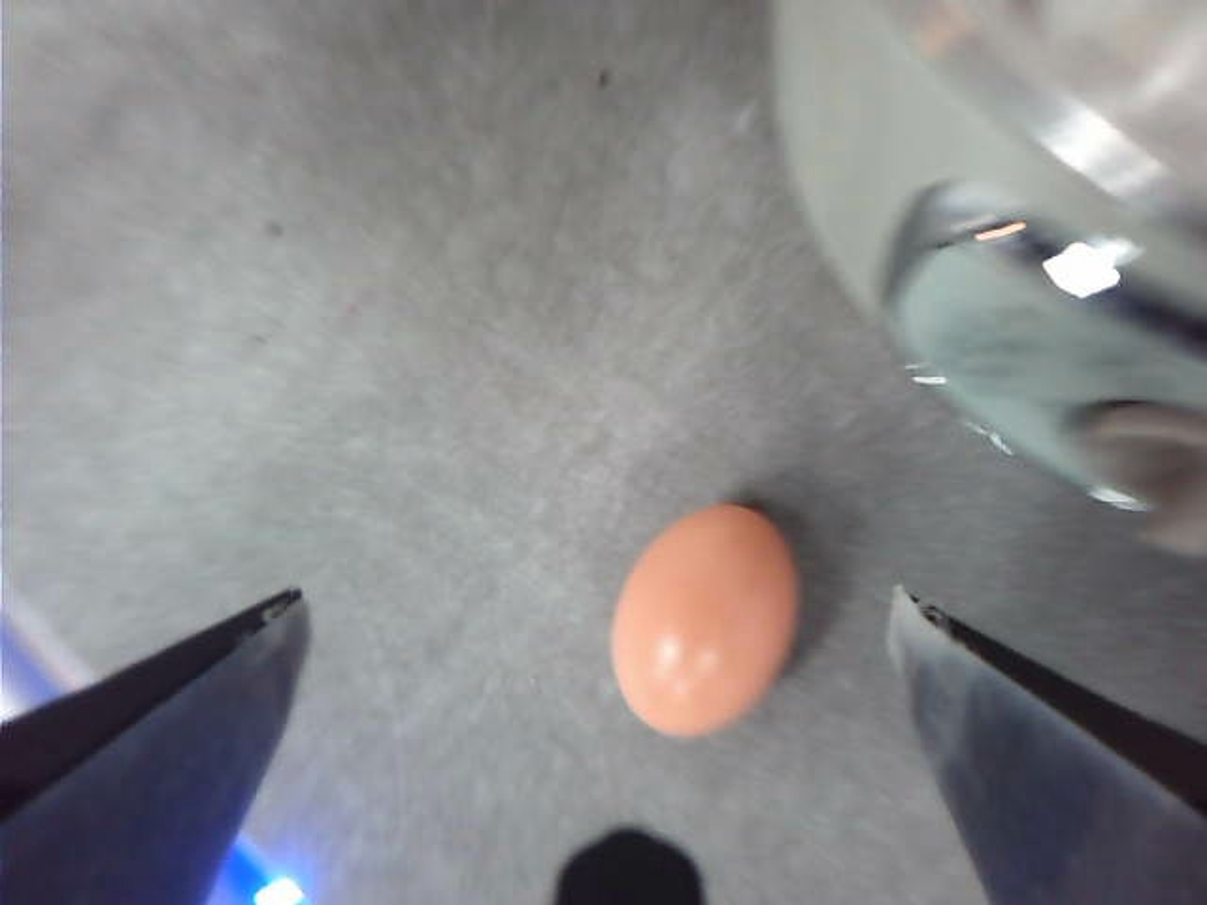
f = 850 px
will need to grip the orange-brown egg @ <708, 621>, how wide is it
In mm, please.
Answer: About 47 mm
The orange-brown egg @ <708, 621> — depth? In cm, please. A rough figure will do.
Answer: About 20 cm
